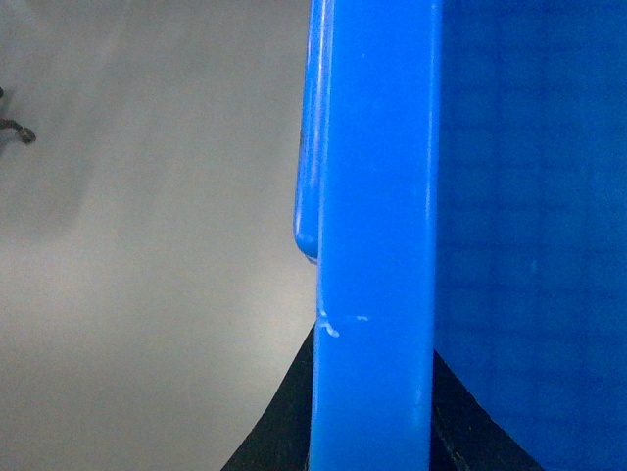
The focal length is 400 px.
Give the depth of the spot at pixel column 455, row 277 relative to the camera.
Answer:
0.203 m.
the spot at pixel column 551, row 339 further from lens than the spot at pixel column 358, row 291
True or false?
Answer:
True.
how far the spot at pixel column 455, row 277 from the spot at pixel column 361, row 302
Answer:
0.155 m.
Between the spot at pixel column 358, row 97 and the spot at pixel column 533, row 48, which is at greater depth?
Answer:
The spot at pixel column 533, row 48.
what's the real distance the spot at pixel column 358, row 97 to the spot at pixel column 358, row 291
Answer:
0.031 m.
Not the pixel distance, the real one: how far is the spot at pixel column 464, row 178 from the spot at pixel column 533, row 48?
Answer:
0.078 m.
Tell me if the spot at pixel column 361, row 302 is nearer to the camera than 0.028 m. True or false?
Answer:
False.
